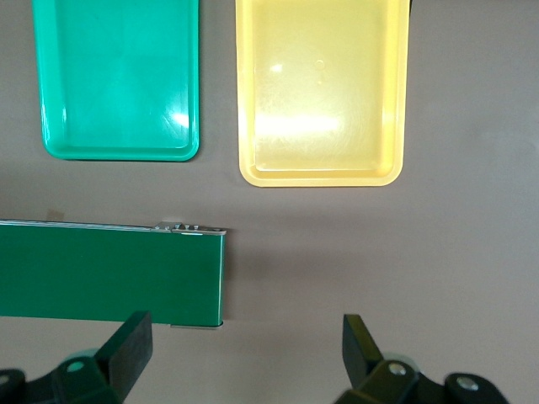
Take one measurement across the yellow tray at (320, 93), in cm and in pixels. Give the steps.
True size ≈ 26.7 cm
Edges: (237, 93), (405, 93)
Size in pixels = 405 − 237 = 168 px
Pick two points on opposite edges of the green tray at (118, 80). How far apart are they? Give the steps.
True size ≈ 25.5 cm
Edges: (38, 80), (198, 80)
Size in pixels = 198 − 38 = 160 px
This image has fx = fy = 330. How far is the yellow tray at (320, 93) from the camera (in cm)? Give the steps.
Depth = focal length × true size / size in pixels = 330 × 26.7 / 168 = 52.4 cm
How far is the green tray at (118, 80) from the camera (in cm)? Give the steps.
Depth = focal length × true size / size in pixels = 330 × 25.5 / 160 = 52.6 cm
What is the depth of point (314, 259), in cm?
57.2
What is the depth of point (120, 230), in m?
0.496
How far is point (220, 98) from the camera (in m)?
0.535
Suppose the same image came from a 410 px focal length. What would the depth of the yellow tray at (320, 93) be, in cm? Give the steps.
Depth = focal length × true size / size in pixels = 410 × 26.7 / 168 = 65.2 cm
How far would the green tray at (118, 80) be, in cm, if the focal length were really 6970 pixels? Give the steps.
Depth = focal length × true size / size in pixels = 6970 × 25.5 / 160 = 1110.8 cm
